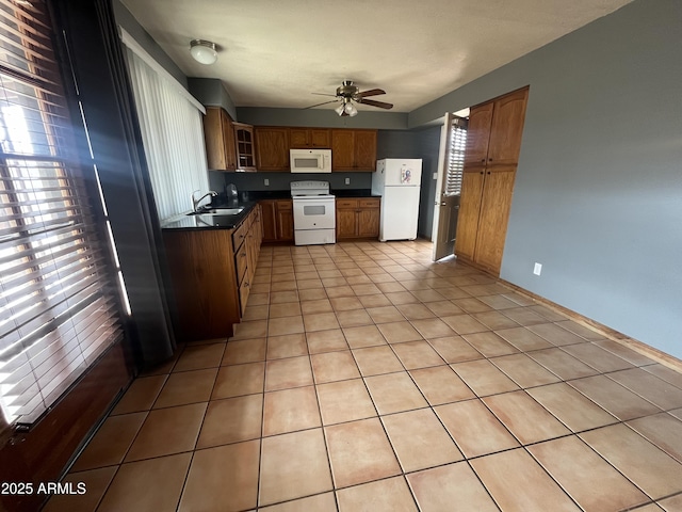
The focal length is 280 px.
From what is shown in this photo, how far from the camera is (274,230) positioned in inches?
204

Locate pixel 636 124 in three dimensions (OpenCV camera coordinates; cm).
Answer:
(210, -93, 201)

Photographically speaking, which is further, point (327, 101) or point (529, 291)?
point (327, 101)

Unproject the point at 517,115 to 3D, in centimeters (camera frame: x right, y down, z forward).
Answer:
(184, -146, 296)

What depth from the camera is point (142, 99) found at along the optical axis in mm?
2119

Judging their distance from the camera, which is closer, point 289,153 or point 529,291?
point 529,291

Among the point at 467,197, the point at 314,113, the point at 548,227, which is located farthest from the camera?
the point at 314,113

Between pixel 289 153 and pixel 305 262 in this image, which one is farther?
pixel 289 153

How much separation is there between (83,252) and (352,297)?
217 centimetres

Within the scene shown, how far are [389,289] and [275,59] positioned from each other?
2.71 meters

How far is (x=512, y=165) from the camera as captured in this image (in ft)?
10.1

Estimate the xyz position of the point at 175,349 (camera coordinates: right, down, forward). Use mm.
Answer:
(-1204, 677, 2057)

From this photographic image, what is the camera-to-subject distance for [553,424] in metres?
1.48

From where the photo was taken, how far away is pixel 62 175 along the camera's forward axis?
1.39 meters

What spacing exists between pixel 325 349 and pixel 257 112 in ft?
14.5

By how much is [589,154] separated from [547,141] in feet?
1.40

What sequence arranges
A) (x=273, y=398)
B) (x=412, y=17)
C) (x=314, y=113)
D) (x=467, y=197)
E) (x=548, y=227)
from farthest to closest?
(x=314, y=113) → (x=467, y=197) → (x=548, y=227) → (x=412, y=17) → (x=273, y=398)

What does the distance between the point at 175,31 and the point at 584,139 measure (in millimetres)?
3481

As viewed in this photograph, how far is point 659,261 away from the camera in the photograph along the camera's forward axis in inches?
76.7

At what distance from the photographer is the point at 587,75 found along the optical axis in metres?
2.28

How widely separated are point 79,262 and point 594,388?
9.87 ft

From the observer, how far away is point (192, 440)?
138 centimetres

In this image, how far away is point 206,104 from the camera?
353cm
